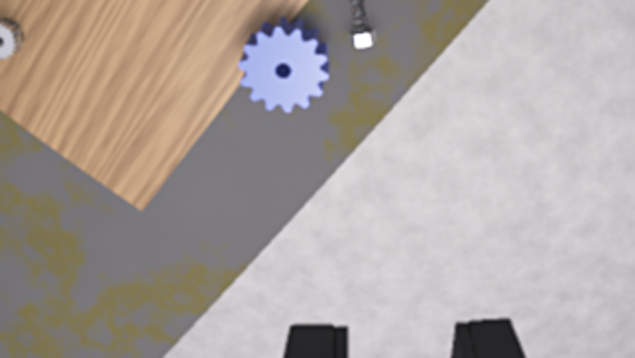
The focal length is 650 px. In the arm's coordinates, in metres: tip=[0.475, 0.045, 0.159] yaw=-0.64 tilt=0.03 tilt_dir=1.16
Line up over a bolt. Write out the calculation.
Bolt: at (358, 12)
Spot straight below the gripper: (367, 15)
Gap right in the picture ≈ -0.004 m
Gap up in the picture ≈ 0.004 m
Picture right, in the arm's axes = (cos(yaw), sin(yaw)) = (cos(-0.64), sin(-0.64)) = (0.802, -0.597)
Picture up, in the arm's axes = (-sin(yaw), cos(yaw)) = (0.597, 0.802)
Move = gap right × picture right + gap up × picture up = -0.004 × (0.802, -0.597) + 0.004 × (0.597, 0.802) = (-0.001, 0.006) m
Goal = tip + move = (0.475, 0.045) + (-0.001, 0.006) = (0.474, 0.051) m
Length of the move = √((-0.001)² + 0.006²) = 0.006 m
Lined up to begin with (within 0.02 m)? 0.006 < 0.02, so yes
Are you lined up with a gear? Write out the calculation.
Gear: at (282, 77)
Spot straight below the gripper: (367, 15)
Gap right in the picture ≈ -0.045 m
Gap up in the picture ≈ -0.026 m
Picture right, in the arm's axes = (cos(yaw), sin(yaw)) = (cos(-0.64), sin(-0.64)) = (0.802, -0.597)
Picture up, in the arm's axes = (-sin(yaw), cos(yaw)) = (0.597, 0.802)
Move = gap right × picture right + gap up × picture up = -0.045 × (0.802, -0.597) + (-0.026) × (0.597, 0.802) = (-0.052, 0.006) m
Goal = tip + move = (0.475, 0.045) + (-0.052, 0.006) = (0.423, 0.051) m
Length of the move = √((-0.052)² + 0.006²) = 0.052 m
Lined up (within 0.02 m)? 0.052 ≥ 0.02, so no
